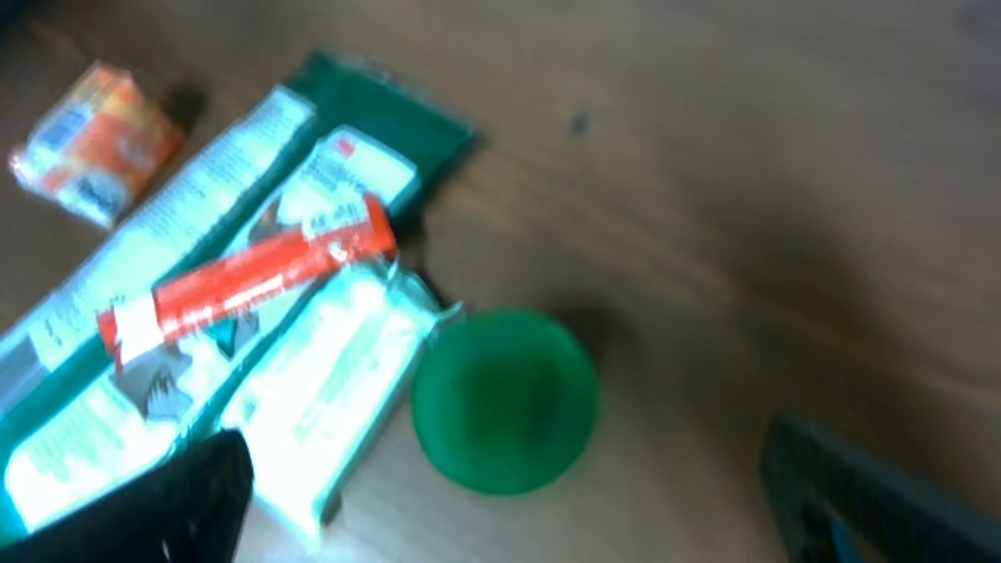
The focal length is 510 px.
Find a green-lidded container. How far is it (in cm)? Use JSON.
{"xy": [505, 380], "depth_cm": 18.0}
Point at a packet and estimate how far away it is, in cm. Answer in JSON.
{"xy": [105, 138], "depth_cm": 27.3}
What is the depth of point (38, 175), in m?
0.257
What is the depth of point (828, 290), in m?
0.272
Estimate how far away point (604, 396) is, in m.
0.258
